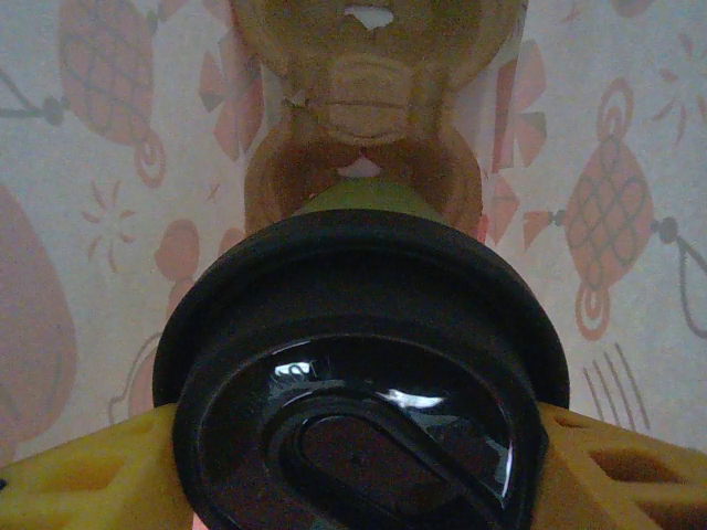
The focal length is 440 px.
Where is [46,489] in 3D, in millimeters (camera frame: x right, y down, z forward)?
(-46, 34, 66)

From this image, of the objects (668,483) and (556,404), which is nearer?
(668,483)

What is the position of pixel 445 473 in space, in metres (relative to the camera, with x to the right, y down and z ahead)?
(0.017, 0.036, 0.075)

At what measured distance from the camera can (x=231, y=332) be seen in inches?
2.81

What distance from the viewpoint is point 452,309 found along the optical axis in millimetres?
72

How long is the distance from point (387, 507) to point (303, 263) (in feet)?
0.158

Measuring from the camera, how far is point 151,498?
7.2 centimetres

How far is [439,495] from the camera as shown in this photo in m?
0.078

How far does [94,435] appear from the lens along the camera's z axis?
7.7 cm

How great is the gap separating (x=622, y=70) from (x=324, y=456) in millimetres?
208

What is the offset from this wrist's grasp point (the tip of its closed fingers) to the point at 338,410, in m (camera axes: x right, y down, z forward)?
(-0.003, -0.011, -0.021)

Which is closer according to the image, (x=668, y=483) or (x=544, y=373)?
(x=668, y=483)

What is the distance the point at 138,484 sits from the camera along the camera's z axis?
0.220 feet

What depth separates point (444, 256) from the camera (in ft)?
0.256

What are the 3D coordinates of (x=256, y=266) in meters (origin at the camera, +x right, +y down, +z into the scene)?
(-0.017, 0.000, 0.079)

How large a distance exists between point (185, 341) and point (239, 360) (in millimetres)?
23

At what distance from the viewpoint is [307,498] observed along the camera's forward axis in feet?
0.261

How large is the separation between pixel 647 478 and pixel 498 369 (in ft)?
0.102

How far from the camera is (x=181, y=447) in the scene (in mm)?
77

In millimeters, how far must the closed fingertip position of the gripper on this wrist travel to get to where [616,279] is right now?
197

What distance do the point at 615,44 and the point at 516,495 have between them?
0.195 metres

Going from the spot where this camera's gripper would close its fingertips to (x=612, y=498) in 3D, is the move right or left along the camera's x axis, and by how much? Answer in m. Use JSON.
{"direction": "right", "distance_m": 0.034}

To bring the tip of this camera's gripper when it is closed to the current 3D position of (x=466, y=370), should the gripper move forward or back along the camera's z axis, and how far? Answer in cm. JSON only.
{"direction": "back", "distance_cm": 2.4}
